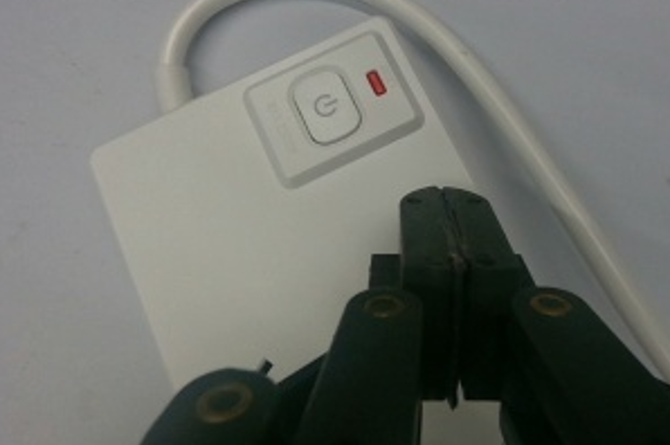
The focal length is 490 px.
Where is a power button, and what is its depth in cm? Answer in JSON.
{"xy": [322, 100], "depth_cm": 12.0}
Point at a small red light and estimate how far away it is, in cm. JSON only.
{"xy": [376, 82], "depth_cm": 12.1}
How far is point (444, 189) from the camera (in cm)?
11.4
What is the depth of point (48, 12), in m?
0.158
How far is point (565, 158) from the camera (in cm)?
14.2
